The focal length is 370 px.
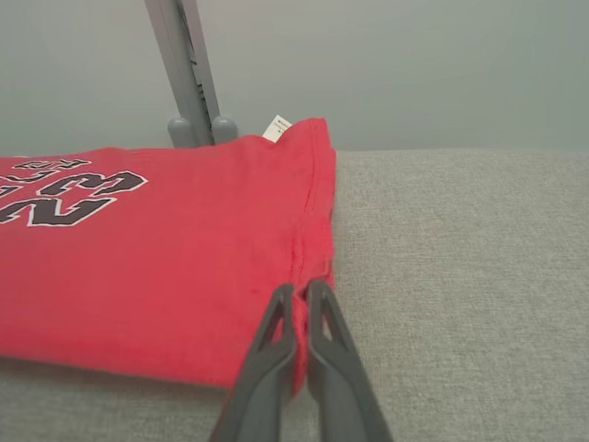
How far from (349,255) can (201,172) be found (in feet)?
0.40

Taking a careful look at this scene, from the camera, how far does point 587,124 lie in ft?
1.83

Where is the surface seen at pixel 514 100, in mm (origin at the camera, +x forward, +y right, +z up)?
(547, 318, 173)

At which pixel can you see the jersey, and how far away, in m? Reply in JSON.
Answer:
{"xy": [81, 276], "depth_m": 0.179}

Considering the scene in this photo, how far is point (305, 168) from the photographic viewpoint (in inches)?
10.15

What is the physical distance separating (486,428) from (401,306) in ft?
0.21

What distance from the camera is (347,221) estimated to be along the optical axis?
0.772 feet

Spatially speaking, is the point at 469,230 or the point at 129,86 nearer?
the point at 469,230

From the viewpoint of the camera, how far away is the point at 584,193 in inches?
10.00

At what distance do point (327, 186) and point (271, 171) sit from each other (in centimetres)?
4.3

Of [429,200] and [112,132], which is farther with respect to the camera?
[112,132]

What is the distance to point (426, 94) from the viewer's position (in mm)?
551

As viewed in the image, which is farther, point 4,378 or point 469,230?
point 469,230

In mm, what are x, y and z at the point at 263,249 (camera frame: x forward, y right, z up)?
(188, -16, -15)

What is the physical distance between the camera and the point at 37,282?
0.18m

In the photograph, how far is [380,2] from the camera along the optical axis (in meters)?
0.48

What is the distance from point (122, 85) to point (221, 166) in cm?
40.1

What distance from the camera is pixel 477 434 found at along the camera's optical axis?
0.14 m
